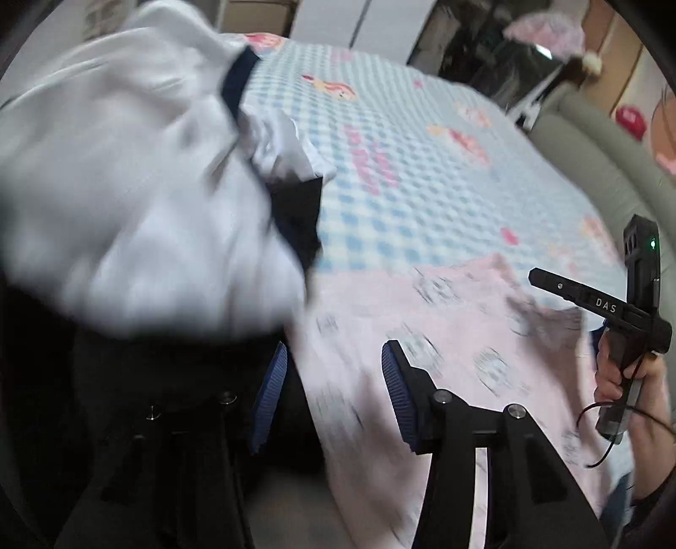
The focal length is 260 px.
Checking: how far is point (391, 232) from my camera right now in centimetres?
22.8 cm

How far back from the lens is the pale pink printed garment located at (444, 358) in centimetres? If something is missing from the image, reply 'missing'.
16.8 cm

